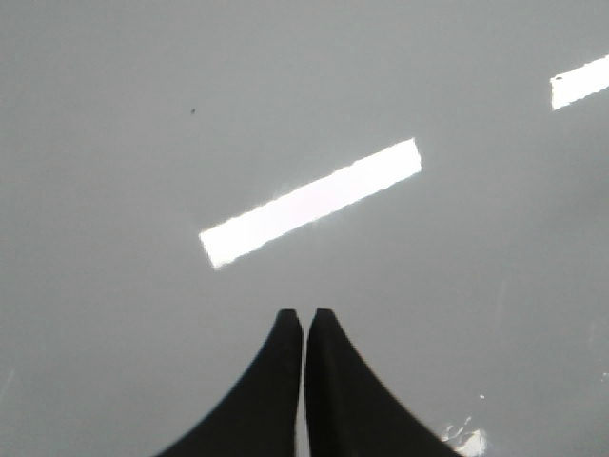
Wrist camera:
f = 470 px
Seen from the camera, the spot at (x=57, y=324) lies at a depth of 24.7 centimetres.
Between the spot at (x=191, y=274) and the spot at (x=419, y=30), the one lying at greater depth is the spot at (x=419, y=30).
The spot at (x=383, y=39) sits 35.9 centimetres from the camera.
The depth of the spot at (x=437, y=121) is 32.8 centimetres.
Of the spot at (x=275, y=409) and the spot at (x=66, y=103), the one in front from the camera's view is the spot at (x=275, y=409).
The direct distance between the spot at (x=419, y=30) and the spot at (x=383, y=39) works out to 3.0 centimetres.
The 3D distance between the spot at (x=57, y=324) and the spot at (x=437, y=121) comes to 26.5 centimetres.
